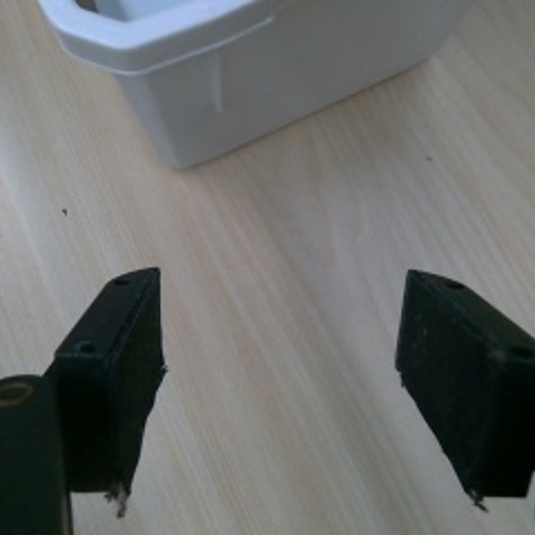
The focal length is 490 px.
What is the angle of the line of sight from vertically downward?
8 degrees
